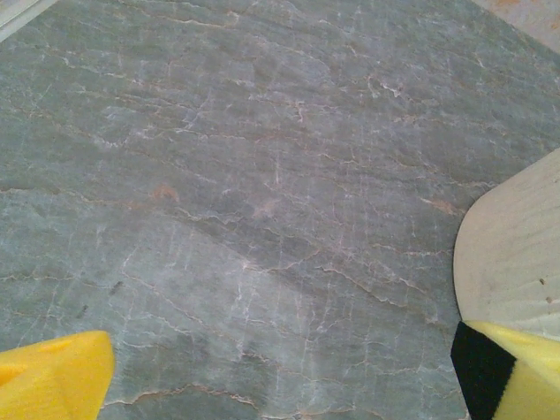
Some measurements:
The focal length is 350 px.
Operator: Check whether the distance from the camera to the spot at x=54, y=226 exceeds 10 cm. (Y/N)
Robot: Y
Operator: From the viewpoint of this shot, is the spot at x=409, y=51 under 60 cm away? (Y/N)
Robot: Y
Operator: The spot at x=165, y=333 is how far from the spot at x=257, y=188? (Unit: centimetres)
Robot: 12.3 cm
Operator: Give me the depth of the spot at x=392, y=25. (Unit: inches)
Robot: 15.3 in
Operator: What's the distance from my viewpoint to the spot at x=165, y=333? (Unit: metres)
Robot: 0.220 m
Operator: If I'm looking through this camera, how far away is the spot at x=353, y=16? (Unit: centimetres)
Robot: 37.7 cm
